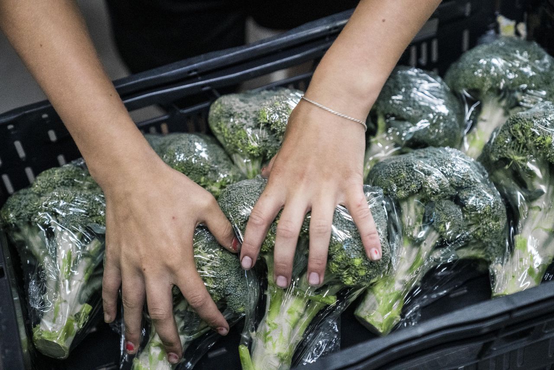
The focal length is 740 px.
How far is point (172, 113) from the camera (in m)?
0.768
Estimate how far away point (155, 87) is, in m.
0.748
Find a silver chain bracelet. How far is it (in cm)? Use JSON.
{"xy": [336, 112], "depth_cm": 61.1}
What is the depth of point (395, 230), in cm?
64.5
